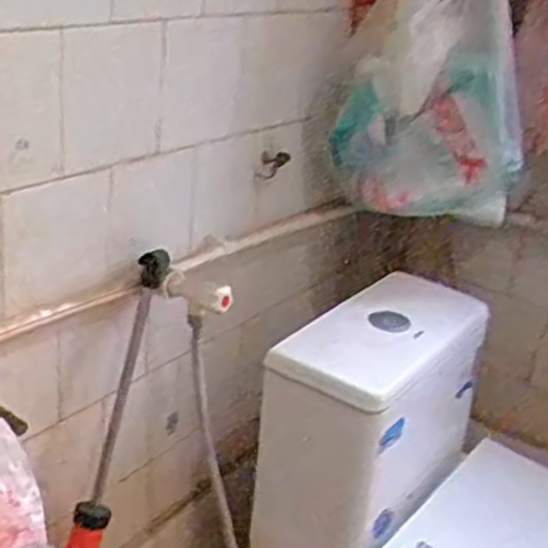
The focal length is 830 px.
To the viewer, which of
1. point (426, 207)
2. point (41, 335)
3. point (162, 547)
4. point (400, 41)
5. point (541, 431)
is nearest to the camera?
point (41, 335)

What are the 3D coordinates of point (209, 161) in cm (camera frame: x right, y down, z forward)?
(-7.6, -13.2, 98.0)

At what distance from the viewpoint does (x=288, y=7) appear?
41.24 inches

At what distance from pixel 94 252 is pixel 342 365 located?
31.6cm

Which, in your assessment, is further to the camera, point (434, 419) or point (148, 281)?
point (434, 419)

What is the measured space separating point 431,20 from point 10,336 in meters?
0.579

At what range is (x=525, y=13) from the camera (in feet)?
3.294

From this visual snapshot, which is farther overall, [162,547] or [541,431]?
[541,431]

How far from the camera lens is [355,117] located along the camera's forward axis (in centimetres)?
104.4

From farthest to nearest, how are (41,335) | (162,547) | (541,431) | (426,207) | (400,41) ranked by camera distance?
(541,431) > (162,547) > (426,207) > (400,41) > (41,335)

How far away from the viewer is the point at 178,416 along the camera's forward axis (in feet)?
3.610

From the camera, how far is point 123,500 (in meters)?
1.084

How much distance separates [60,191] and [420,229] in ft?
1.910

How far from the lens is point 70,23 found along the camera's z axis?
0.758m

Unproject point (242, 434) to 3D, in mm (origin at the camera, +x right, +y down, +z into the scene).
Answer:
(-41, 213, 1081)

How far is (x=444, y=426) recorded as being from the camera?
1138mm

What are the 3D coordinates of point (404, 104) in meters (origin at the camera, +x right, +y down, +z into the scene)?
(0.156, -0.202, 1.003)

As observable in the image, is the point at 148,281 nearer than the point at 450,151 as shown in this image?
Yes

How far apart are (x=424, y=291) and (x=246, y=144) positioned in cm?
29.9

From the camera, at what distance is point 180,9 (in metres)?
0.849

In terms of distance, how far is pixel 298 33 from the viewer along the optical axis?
1.061 m

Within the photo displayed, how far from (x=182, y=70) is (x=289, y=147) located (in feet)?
0.843

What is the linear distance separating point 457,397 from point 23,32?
71.3cm
